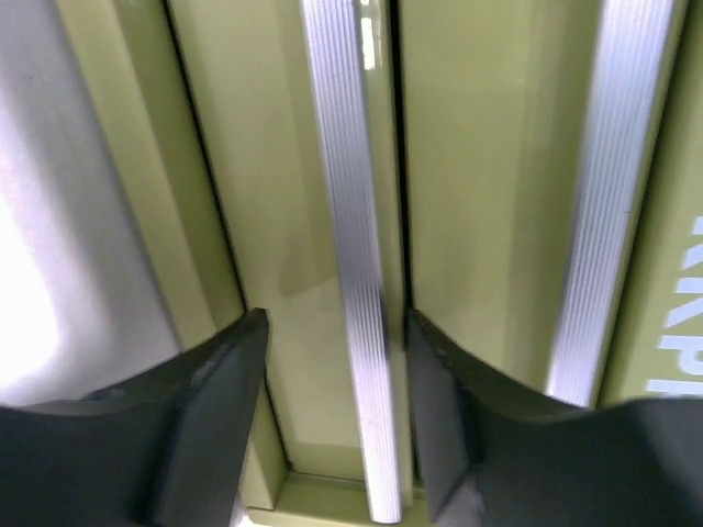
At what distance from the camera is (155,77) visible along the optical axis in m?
0.113

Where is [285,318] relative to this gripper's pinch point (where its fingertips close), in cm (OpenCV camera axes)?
(-1.8, 0.1, 0.8)

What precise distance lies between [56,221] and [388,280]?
9.0 cm

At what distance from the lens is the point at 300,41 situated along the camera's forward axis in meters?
0.106

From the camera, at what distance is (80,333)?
0.114 m

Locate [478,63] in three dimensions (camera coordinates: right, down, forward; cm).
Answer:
(2.9, -4.8, 10.0)

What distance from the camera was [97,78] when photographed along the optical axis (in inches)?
4.32

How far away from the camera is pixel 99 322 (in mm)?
121

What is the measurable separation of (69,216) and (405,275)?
0.096m

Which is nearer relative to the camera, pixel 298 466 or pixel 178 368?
pixel 178 368

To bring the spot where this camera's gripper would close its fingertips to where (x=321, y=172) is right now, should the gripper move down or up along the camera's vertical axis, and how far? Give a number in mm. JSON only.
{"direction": "up", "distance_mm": 44}

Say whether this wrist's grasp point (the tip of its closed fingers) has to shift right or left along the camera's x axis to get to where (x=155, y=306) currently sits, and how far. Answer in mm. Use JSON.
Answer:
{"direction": "left", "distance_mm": 59}

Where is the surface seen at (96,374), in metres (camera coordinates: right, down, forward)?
(-0.072, 0.029, 0.119)

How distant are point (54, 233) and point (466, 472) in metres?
0.108

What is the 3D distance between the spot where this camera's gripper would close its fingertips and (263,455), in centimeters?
7.8

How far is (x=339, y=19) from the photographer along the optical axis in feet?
0.307

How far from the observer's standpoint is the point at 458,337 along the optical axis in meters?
0.141

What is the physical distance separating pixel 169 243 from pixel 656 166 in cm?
13.1

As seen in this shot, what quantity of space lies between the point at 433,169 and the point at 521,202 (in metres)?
0.025

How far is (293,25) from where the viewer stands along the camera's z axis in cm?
10.5

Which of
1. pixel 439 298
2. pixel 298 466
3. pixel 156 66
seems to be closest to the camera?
pixel 156 66

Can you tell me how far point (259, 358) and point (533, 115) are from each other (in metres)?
0.100

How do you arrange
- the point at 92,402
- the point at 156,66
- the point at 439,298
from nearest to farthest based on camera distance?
the point at 92,402, the point at 156,66, the point at 439,298

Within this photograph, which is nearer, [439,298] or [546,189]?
[546,189]

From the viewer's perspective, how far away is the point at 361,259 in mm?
123

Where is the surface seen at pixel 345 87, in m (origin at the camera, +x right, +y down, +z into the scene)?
(-0.001, -0.043, 0.101)

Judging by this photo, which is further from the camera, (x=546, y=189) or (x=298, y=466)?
(x=298, y=466)
